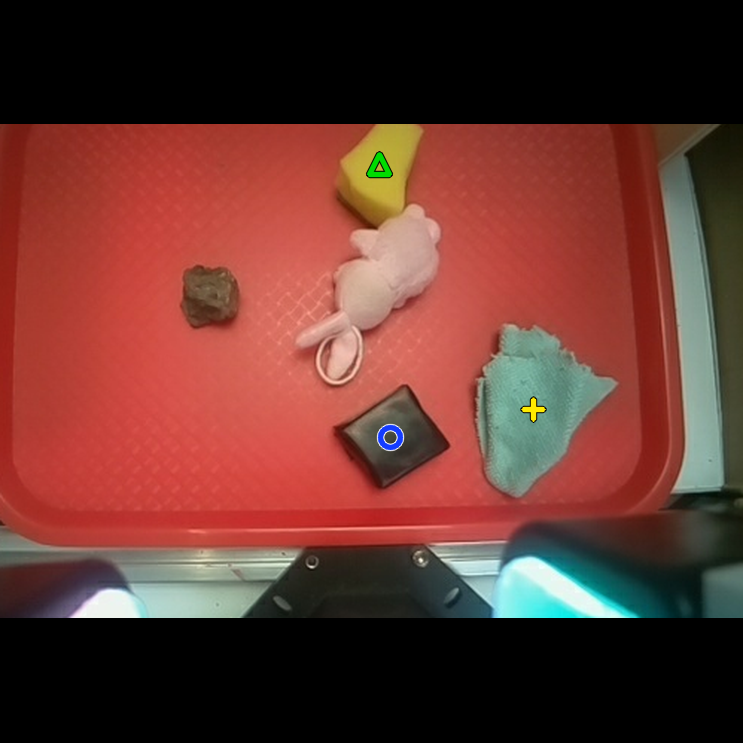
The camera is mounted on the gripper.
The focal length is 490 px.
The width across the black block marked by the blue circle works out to 4.5 centimetres.
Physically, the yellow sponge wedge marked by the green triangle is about 5.8 centimetres in length.
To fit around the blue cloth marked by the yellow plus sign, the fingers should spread 5.8 centimetres.
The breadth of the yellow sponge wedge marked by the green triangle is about 3.5 centimetres.
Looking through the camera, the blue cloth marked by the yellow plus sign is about 26.3 centimetres away.
